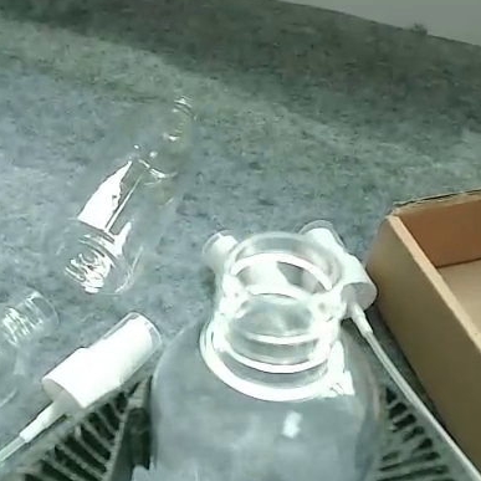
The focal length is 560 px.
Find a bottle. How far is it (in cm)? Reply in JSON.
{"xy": [266, 400], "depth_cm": 10.3}
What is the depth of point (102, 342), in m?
0.20
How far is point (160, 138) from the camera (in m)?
0.30
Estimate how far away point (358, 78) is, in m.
0.34
